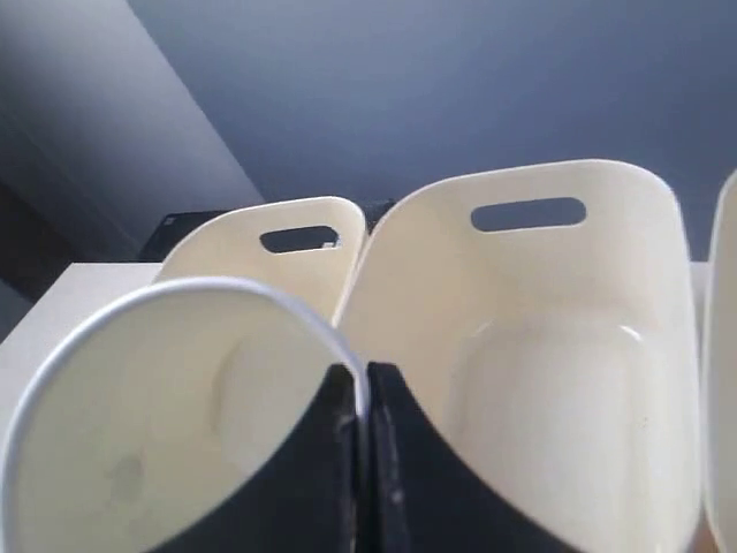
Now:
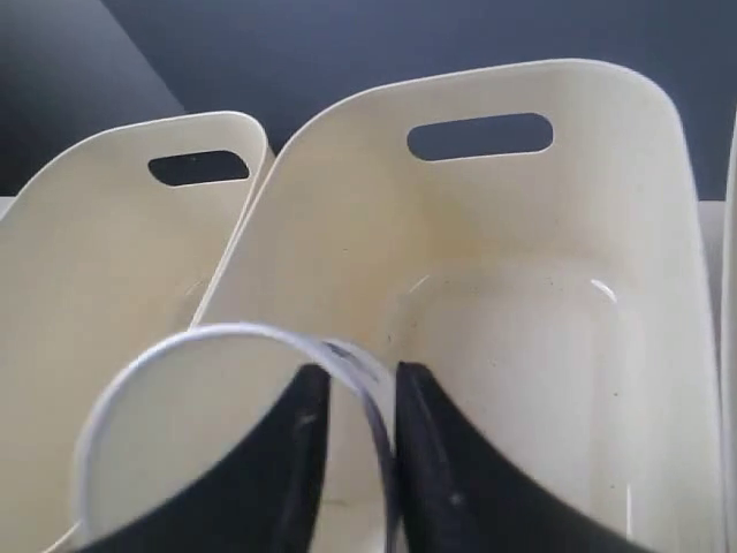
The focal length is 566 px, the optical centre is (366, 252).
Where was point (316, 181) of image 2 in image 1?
[401, 249]
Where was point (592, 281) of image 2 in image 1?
[621, 327]
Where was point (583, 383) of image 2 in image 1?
[619, 409]
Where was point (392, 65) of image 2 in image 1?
[438, 144]
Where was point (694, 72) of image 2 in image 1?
[707, 149]
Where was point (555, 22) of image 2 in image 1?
[581, 109]
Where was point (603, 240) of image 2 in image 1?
[630, 293]
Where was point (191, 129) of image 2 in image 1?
[300, 210]
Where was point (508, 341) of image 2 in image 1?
[555, 377]
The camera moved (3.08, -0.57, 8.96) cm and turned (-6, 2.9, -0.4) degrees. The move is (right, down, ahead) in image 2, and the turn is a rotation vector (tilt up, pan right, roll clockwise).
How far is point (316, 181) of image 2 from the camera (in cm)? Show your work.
Same point in image 1: (401, 249)
Lens distortion: small
Without the rotation = (401, 249) rotated by (6, -2.9, 0.4) degrees = (373, 190)
Shift in x = 373 − 316 = 57 px
Pixels from centre = 373 − 366 = 7 px
Depth = (focal length × move right − pixels from centre × move ahead) ÷ shift = (566 × 3.08 − 7 × 8.96) ÷ 57 = (1743.28 − 62.72) ÷ 57 = 1680.56 ÷ 57 = 29.5 cm
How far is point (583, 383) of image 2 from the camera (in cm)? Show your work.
Same point in image 1: (619, 409)
Lens distortion: small
Without the rotation = (619, 409) rotated by (6, -2.9, 0.4) degrees = (579, 346)
Shift in y = 346 − 383 = -37 px
Pixels from centre = 346 − 252 = 94 px
Depth = (focal length × move down − pixels from centre × move ahead) ÷ shift = (566 × (-0.57) − 94 × 8.96) ÷ (-37) = (-322.62 − 842.24) ÷ (-37) = -1164.86 ÷ (-37) = 31.5 cm
